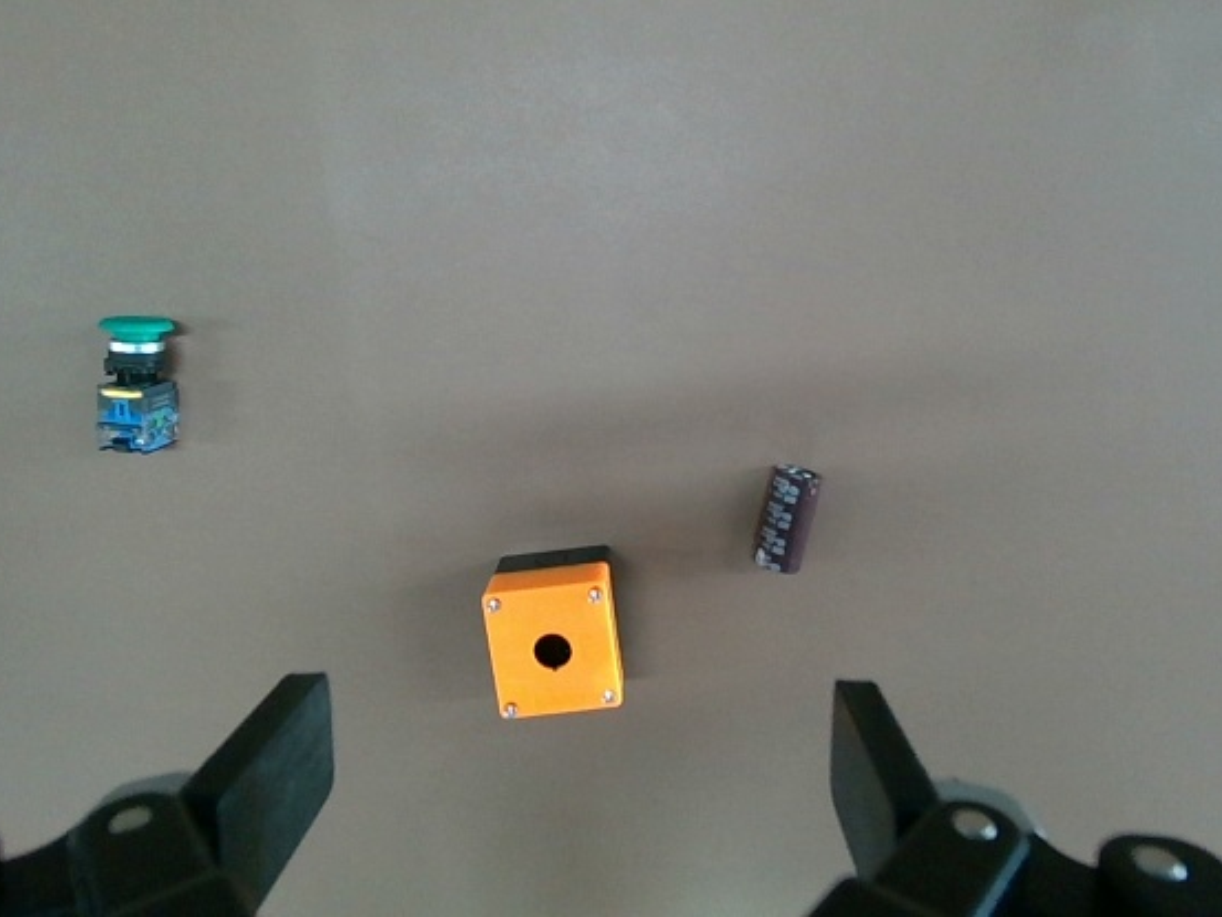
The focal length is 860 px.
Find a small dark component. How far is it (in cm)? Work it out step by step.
Location: (789, 518)
Edges: (772, 571), (798, 466)
Size in the image = sqrt((798 - 772)^2 + (571 - 466)^2) = 108 px
True size ≈ 6.7 cm
Distance from the camera = focal length * true size / size in the image = 860 * 6.7 / 108 = 53.4 cm
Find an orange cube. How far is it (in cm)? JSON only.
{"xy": [553, 637], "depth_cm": 50.4}
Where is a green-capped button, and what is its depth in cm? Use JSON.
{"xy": [138, 383], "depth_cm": 49.7}
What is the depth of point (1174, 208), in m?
0.517
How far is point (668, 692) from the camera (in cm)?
56.9
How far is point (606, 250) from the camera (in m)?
0.517
